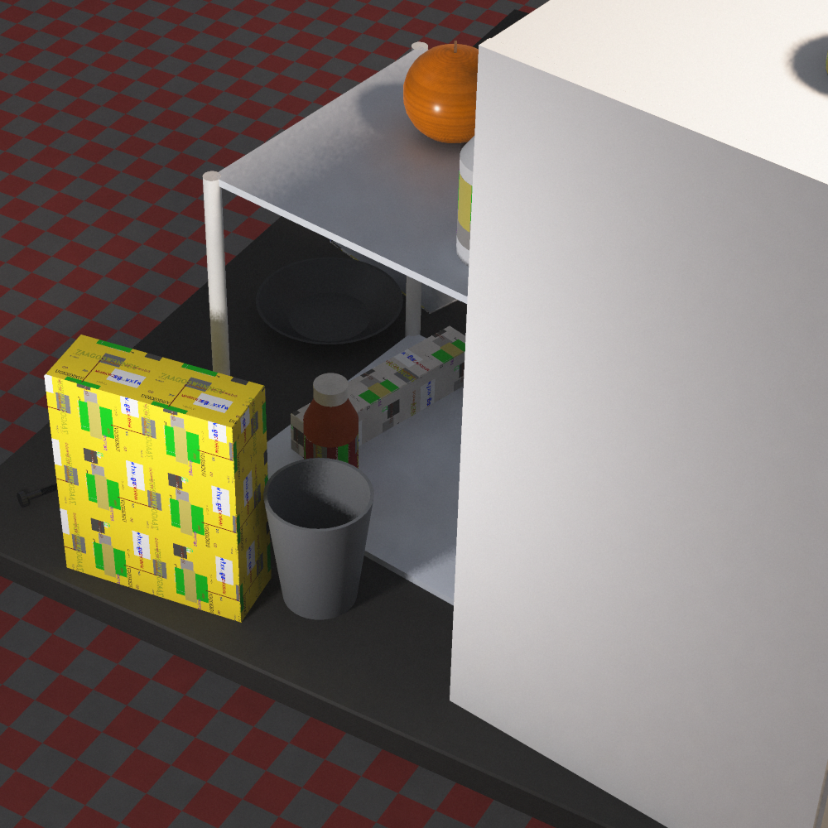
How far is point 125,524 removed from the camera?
173.7 centimetres

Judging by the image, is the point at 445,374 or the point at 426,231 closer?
the point at 426,231

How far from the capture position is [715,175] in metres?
1.245

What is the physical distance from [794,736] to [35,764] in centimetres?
161.8

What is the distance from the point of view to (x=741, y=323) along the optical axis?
129.1 cm

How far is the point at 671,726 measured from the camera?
1.531 m

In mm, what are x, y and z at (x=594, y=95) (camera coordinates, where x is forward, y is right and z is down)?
(1273, 109, -193)

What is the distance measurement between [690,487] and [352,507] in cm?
43.4

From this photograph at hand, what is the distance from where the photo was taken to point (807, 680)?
1416mm

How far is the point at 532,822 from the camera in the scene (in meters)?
2.789

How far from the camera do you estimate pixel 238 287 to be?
2121mm

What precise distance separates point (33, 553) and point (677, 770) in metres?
0.603

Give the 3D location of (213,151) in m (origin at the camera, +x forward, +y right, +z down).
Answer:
(4.045, -0.387, -0.507)

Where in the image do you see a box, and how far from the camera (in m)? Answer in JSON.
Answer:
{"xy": [161, 475], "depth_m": 1.683}

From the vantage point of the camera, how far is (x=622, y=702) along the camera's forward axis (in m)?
1.554

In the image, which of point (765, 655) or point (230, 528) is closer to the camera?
point (765, 655)

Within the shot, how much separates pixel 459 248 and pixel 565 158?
0.968 feet

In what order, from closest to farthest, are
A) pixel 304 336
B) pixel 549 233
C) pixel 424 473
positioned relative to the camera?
pixel 549 233
pixel 424 473
pixel 304 336
